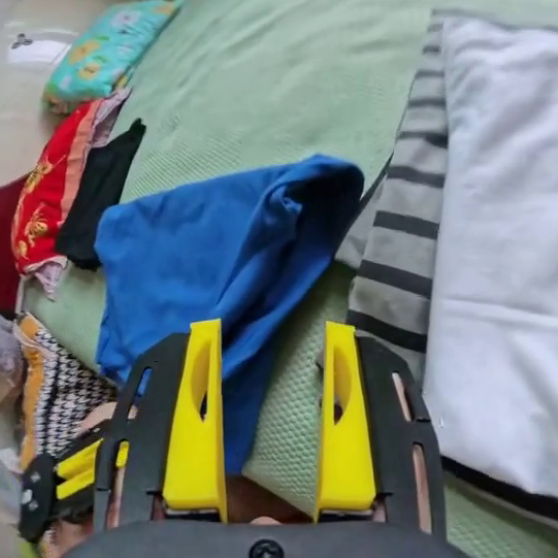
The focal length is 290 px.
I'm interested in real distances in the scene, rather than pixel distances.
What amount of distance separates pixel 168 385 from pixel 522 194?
0.648 feet

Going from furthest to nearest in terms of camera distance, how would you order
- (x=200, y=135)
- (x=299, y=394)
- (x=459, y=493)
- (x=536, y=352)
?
(x=200, y=135) > (x=299, y=394) > (x=459, y=493) > (x=536, y=352)

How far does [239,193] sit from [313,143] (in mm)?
94

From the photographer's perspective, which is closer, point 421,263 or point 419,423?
point 419,423

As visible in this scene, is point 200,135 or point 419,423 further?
point 200,135

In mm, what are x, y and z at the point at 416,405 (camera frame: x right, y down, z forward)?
(41, 36, 75)

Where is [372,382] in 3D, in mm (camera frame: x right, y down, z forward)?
(30, 31, 83)

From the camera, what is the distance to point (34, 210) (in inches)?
25.38

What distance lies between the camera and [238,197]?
1.037ft

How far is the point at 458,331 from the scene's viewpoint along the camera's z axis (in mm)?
142

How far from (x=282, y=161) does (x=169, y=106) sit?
35.6 centimetres

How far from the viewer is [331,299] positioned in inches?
9.20

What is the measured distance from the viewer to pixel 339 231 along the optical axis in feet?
0.741

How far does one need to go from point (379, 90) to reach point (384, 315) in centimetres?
23.5

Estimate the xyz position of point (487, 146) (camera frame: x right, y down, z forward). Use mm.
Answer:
(122, -85, 140)

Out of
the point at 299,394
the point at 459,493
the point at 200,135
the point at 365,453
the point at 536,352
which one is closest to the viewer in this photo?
the point at 365,453

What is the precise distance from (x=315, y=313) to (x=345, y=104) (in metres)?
0.222

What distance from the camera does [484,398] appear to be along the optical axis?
123 mm

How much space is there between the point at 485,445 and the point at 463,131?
0.187 meters

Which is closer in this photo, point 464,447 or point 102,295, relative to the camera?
point 464,447

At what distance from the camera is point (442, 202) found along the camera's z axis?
0.535 feet

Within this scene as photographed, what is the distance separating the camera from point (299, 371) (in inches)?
9.02

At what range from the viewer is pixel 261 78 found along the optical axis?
36.2 cm
